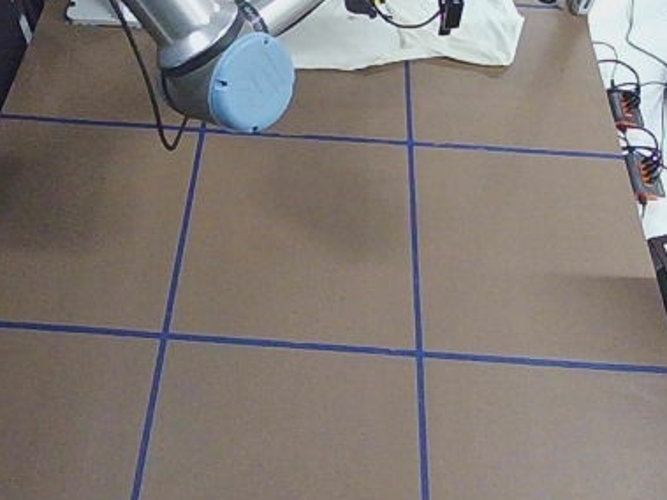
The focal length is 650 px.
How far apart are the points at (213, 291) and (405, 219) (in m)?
0.35
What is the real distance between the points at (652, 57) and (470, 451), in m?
1.04
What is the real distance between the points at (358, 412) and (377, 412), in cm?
2.8
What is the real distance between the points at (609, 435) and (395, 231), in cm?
43.2
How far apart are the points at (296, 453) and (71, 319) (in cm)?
40.7
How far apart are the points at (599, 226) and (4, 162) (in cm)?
107.3
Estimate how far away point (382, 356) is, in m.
1.00
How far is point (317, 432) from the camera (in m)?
0.94
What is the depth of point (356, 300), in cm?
105.3
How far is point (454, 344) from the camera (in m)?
1.01
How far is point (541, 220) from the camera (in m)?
1.14
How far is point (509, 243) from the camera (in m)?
1.11
